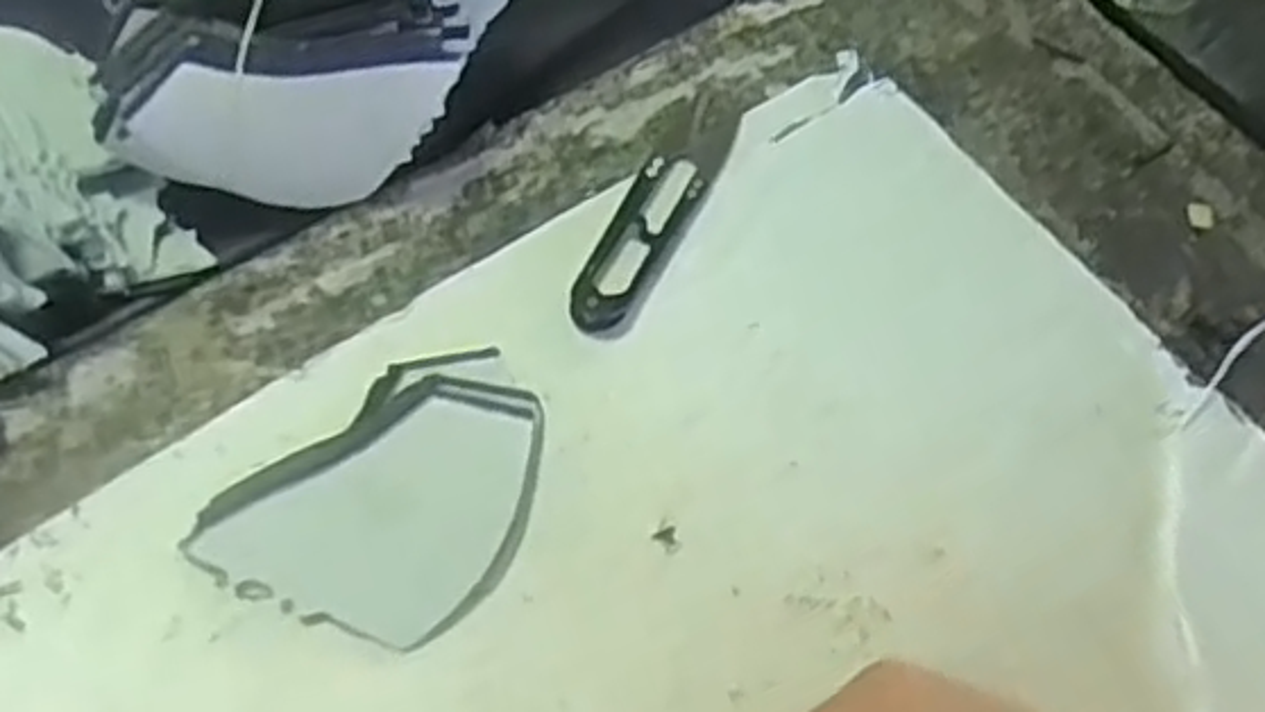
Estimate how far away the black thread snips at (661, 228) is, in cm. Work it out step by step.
Opposite edges: (712, 95), (573, 323)
Physical size ~ 8.7 cm
Size in pixels = sqrt((712 - 573)**2 + (323 - 95)**2) = 267 px
Focal length ~ 1270 px
Distance from the camera = focal length * physical size / size in pixels = 1270 * 8.7 / 267 = 41.4 cm
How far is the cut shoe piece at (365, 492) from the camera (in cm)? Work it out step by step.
Opposite edges: (242, 599), (527, 390)
Physical size ~ 9.9 cm
Size in pixels = sqrt((527 - 242)**2 + (599 - 390)**2) = 353 px
Distance from the camera = focal length * physical size / size in pixels = 1270 * 9.9 / 353 = 35.6 cm
